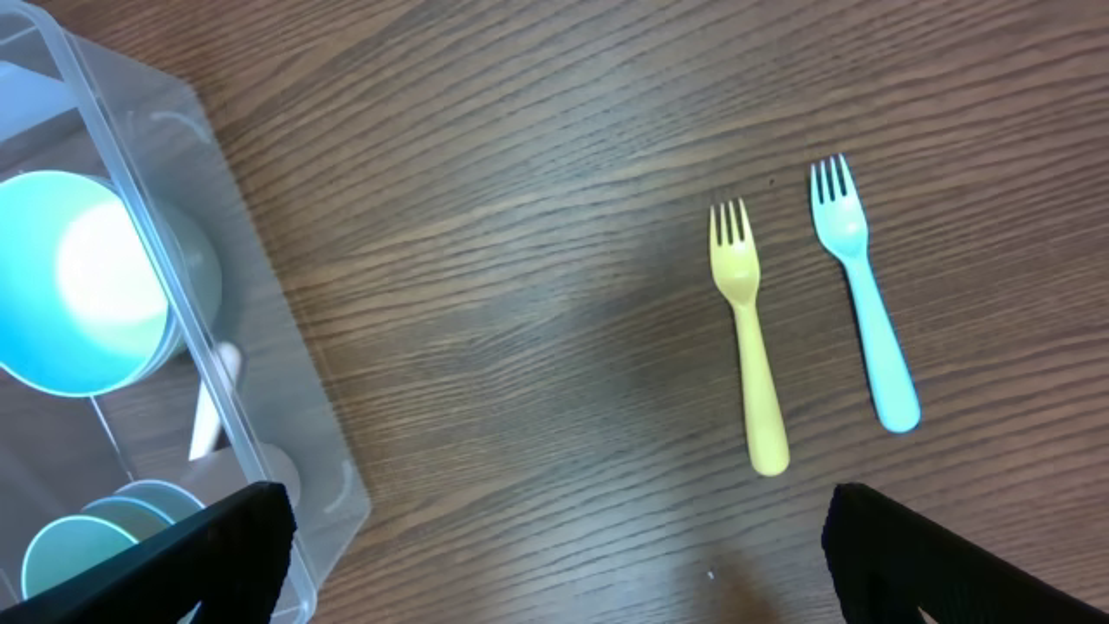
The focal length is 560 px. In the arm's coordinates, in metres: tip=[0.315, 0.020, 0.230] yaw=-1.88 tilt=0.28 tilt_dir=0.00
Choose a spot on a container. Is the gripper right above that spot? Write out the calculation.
Container: at (101, 118)
Where the gripper would land: (587, 305)
Offset right in the picture: about -0.212 m
Offset up in the picture: about 0.092 m
Picture right, in the arm's axes = (cos(yaw), sin(yaw)) = (cos(-1.88), sin(-1.88)) = (-0.304, -0.953)
Picture up, in the arm's axes = (-sin(yaw), cos(yaw)) = (0.953, -0.304)
Move = offset right * picture right + offset up * picture up = -0.212 * (-0.304, -0.953) + 0.092 * (0.953, -0.304) = (0.152, 0.174) m
New position = tip + move = (0.315, 0.020) + (0.152, 0.174) = (0.467, 0.194) m
Length of the move = sqrt(0.152^2 + 0.174^2) = 0.231 m
Lined up (within 0.02 m)? 0.231 >= 0.02, so no
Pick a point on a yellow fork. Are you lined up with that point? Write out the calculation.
Yellow fork: at (733, 253)
Where the gripper would land: (587, 305)
Offset right in the picture: about 0.079 m
Offset up in the picture: about 0.032 m
Picture right, in the arm's axes = (cos(yaw), sin(yaw)) = (cos(-1.88), sin(-1.88)) = (-0.304, -0.953)
Picture up, in the arm's axes = (-sin(yaw), cos(yaw)) = (0.953, -0.304)
Move = offset right * picture right + offset up * picture up = 0.079 * (-0.304, -0.953) + 0.032 * (0.953, -0.304) = (0.006, -0.085) m
New position = tip + move = (0.315, 0.020) + (0.006, -0.085) = (0.321, -0.065) m
Length of the move = sqrt(0.006^2 + (-0.085)^2) = 0.085 m
Lined up (within 0.02 m)? 0.085 >= 0.02, so no
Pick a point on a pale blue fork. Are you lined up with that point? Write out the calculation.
Pale blue fork: at (837, 207)
Where the gripper would land: (587, 305)
Offset right in the picture: about 0.132 m
Offset up in the picture: about 0.058 m
Picture right, in the arm's axes = (cos(yaw), sin(yaw)) = (cos(-1.88), sin(-1.88)) = (-0.304, -0.953)
Picture up, in the arm's axes = (-sin(yaw), cos(yaw)) = (0.953, -0.304)
Move = offset right * picture right + offset up * picture up = 0.132 * (-0.304, -0.953) + 0.058 * (0.953, -0.304) = (0.015, -0.143) m
New position = tip + move = (0.315, 0.020) + (0.015, -0.143) = (0.330, -0.123) m
Length of the move = sqrt(0.015^2 + (-0.143)^2) = 0.144 m
Lined up (within 0.02 m)? 0.144 >= 0.02, so no
